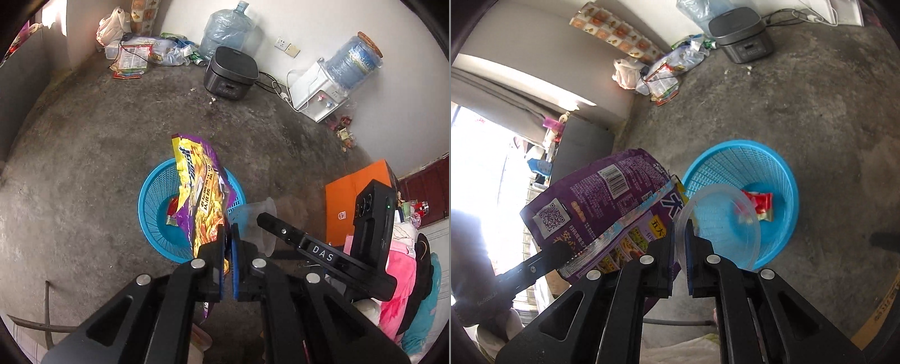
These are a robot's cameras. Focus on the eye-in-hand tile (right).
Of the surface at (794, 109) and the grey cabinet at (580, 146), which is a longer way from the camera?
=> grey cabinet at (580, 146)
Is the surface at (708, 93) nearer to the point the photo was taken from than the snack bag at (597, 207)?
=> no
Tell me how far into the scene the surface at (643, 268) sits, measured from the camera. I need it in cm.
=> 7
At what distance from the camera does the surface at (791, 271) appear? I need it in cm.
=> 34
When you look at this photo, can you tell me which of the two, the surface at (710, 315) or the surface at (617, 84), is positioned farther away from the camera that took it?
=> surface at (617, 84)
